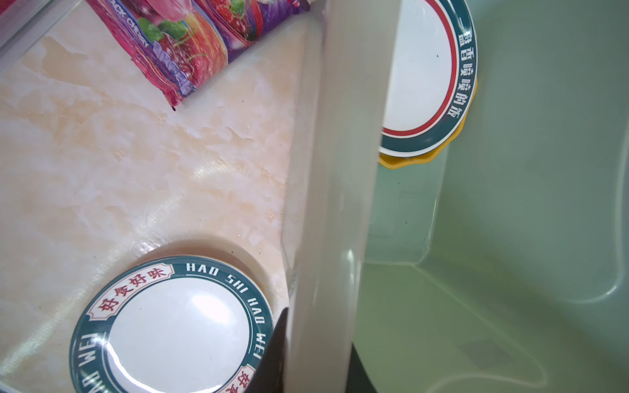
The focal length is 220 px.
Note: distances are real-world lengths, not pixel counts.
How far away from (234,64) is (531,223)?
306 millimetres

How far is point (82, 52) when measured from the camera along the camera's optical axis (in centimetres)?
18.7

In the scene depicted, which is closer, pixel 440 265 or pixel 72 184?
pixel 72 184

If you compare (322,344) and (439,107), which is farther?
(439,107)

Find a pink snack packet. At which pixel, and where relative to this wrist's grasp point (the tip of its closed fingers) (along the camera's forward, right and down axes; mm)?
[177,44], offset (82, -105, -162)

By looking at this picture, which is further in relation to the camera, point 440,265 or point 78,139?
point 440,265

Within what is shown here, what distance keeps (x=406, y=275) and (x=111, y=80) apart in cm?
35.4

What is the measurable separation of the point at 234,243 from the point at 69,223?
143 millimetres

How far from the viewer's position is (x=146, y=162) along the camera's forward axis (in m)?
0.21

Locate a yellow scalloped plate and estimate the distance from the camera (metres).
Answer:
(408, 161), 0.233 metres

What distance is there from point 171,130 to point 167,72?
0.05m

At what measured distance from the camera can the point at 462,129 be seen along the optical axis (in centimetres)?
25.8

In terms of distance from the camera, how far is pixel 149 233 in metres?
0.21

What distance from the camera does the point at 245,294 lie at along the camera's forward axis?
233 millimetres

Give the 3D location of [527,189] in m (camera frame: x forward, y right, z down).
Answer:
(0.199, 0.198, -0.003)

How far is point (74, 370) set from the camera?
0.20 m

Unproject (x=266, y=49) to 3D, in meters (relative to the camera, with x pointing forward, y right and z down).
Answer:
(0.221, -0.044, -0.135)

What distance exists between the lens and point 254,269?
0.24m

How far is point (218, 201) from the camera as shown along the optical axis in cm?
22.7
